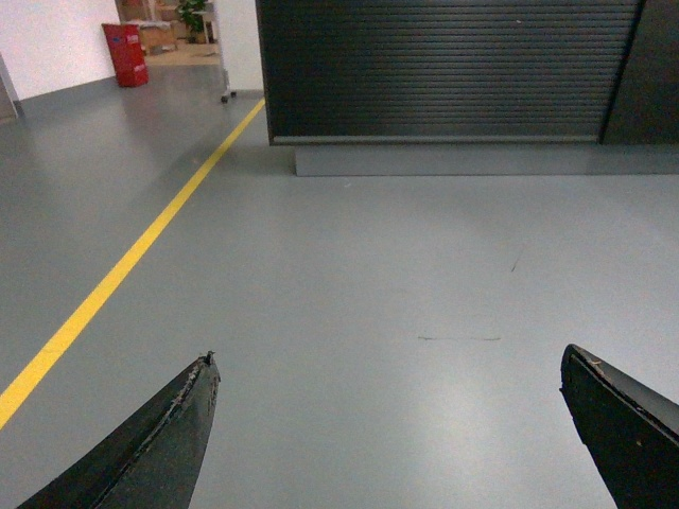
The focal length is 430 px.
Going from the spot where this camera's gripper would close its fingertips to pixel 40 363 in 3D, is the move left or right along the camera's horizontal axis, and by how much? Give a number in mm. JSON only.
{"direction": "left", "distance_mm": 673}

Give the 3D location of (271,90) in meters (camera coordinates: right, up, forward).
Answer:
(-0.300, 0.659, 1.624)

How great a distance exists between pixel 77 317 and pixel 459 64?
149.3 cm

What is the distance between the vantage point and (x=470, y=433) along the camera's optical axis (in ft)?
2.508

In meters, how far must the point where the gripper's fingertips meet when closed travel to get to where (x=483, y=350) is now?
0.898

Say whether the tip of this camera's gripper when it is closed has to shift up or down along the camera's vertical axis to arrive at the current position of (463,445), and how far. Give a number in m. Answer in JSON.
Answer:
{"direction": "down", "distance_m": 0.301}

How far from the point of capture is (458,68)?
1.591 metres

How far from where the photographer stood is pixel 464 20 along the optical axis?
1.514 m

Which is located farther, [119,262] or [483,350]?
[119,262]

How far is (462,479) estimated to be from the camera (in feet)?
2.280

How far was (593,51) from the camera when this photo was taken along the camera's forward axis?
1.567 metres

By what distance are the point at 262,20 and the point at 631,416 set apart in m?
1.721

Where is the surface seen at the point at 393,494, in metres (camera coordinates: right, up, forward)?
(0.069, -0.371, 0.675)

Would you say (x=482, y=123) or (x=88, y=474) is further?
(x=482, y=123)

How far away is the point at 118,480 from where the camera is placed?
0.213 feet

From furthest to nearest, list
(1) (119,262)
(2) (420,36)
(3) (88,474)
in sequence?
(2) (420,36), (1) (119,262), (3) (88,474)

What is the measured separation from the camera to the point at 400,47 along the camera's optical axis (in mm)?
1554

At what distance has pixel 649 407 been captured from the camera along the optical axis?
0.245 ft

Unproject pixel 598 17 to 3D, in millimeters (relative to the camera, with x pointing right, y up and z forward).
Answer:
(891, 879, 1515)

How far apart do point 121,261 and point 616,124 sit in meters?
1.871

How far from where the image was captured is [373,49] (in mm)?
1557

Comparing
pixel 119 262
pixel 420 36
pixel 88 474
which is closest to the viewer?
pixel 88 474

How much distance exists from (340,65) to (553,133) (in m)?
0.891

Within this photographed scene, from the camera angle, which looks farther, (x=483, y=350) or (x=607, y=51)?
(x=607, y=51)

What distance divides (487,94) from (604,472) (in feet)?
5.796

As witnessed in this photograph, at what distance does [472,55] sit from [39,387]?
5.423 feet

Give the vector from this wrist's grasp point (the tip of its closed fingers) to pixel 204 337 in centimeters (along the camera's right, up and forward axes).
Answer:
(-34.0, -14.9, 86.9)
